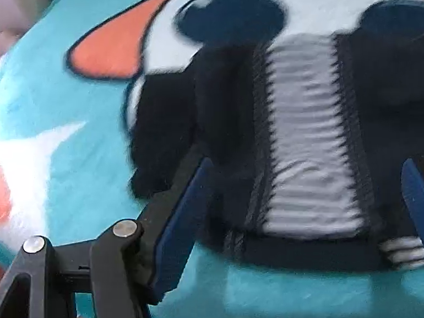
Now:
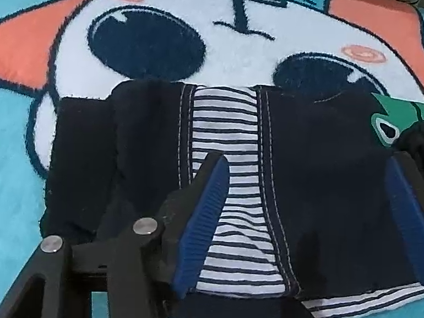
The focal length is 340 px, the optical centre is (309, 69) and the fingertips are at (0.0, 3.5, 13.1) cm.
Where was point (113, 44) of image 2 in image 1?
[199, 25]
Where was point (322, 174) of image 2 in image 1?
[410, 104]
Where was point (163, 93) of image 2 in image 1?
[237, 55]
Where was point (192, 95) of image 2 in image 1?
[265, 51]
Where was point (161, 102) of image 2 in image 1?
[235, 63]
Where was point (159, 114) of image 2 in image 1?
[235, 74]
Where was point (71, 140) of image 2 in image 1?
[149, 113]
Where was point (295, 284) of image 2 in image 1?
[376, 219]
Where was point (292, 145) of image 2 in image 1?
[375, 82]
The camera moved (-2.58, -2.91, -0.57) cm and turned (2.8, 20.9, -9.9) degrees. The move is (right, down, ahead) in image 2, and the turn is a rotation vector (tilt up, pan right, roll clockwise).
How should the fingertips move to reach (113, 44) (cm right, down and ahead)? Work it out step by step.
Match in image 1: (199, 25)
Lens distortion: too large to triangulate
Depth ≈ 23.4 cm
Right of the camera ≈ -15.4 cm
Down from the camera ≈ -2.0 cm
Offset = (right, down, depth) − fingertips = (-15.4, -2.0, 23.4) − (0.0, 3.5, 13.1) = (-15.4, -5.5, 10.3) cm
Between the fingers? no
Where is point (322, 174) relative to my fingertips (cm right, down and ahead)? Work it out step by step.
Match in image 1: (410, 104)
Lens distortion: small
With the camera's turn undone = (410, 104) rotated by (-2.8, -20.9, 9.9) degrees = (275, 125)
Shift in y = 125 − 174 = -49 px
Pixels from centre = 125 − 69 = 56 px
Depth = (focal length × move down − pixels from centre × move ahead) ÷ shift = (340 × (-2.91) − 56 × (-0.57)) ÷ (-49) = (-989.4 − (-31.92)) ÷ (-49) = -957.48 ÷ (-49) = 19.5 cm
Right of the camera ≈ 0.8 cm
Down from the camera ≈ 6.2 cm
Offset = (right, down, depth) − fingertips = (0.8, 6.2, 19.5) − (0.0, 3.5, 13.1) = (0.8, 2.7, 6.4) cm
Between the fingers? no
